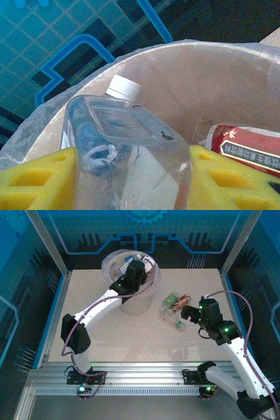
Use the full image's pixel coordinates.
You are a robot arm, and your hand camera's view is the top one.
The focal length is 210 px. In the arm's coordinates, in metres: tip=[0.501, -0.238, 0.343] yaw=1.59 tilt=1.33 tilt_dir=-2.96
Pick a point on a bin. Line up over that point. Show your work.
Bin: pixel (207, 78)
Spot straight below the gripper: (139, 164)
Offset right in the picture ≈ 0.037 m
Offset up in the picture ≈ 0.088 m
Picture right, in the arm's axes = (cos(yaw), sin(yaw)) = (cos(1.59), sin(1.59)) = (-0.019, 1.000)
Picture up, in the arm's axes = (-sin(yaw), cos(yaw)) = (-1.000, -0.019)
Move = offset right · picture right + offset up · picture up = 0.037 · (-0.019, 1.000) + 0.088 · (-1.000, -0.019) = (-0.089, 0.035) m
Target = tip + move = (0.501, -0.238) + (-0.089, 0.035) = (0.412, -0.203) m
Distance to move = √((-0.089)² + 0.035²) = 0.096 m
Lined up already (within 0.02 m)? 0.096 ≥ 0.02, so no
